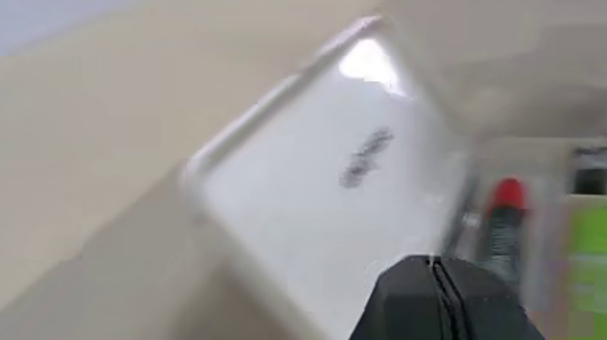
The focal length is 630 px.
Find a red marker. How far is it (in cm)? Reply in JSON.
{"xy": [497, 251], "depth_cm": 23.3}
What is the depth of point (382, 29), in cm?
28.0
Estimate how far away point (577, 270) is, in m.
0.229
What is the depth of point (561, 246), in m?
0.243
